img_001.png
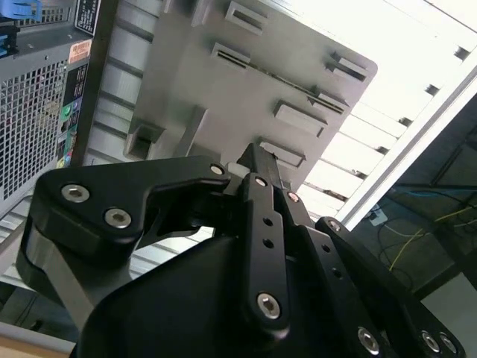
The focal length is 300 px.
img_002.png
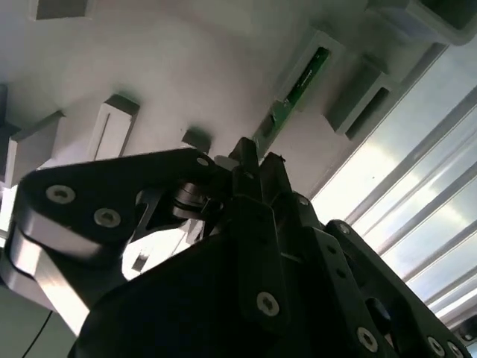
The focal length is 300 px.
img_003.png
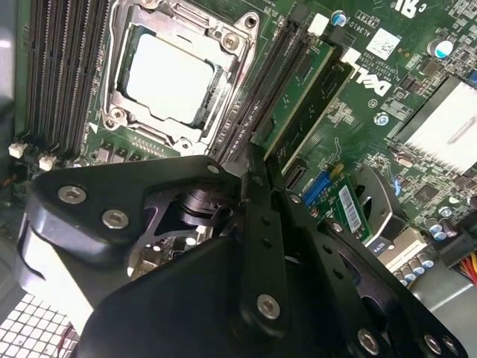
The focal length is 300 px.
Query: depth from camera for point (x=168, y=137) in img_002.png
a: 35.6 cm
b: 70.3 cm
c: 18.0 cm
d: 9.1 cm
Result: c: 18.0 cm
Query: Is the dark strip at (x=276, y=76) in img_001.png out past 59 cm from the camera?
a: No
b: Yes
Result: a: No
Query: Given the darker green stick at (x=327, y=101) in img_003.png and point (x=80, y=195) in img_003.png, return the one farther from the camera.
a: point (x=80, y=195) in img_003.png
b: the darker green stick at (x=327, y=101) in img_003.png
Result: b: the darker green stick at (x=327, y=101) in img_003.png
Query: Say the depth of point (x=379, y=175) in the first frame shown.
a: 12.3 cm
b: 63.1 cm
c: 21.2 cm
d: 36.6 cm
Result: d: 36.6 cm
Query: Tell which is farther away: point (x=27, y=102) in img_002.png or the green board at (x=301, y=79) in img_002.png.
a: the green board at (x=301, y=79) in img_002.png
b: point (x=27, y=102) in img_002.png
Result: b: point (x=27, y=102) in img_002.png
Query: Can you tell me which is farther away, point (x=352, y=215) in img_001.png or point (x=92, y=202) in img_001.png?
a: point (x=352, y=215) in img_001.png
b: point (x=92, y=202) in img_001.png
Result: a: point (x=352, y=215) in img_001.png
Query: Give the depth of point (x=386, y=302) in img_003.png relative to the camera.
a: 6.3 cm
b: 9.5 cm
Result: b: 9.5 cm
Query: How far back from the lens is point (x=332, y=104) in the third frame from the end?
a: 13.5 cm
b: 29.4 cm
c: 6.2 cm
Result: b: 29.4 cm
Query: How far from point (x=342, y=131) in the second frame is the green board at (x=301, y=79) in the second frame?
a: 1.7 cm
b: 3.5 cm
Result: b: 3.5 cm
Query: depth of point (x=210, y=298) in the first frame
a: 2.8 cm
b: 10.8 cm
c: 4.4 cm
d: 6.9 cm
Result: d: 6.9 cm
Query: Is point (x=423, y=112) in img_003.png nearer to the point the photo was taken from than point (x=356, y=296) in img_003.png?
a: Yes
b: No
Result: b: No
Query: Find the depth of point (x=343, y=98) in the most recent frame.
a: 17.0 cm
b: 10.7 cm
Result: a: 17.0 cm
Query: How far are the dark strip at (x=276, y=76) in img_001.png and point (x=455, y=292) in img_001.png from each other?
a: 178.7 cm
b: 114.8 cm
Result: a: 178.7 cm
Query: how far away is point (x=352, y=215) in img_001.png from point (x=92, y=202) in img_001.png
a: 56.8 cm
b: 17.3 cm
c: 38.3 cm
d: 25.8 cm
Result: c: 38.3 cm
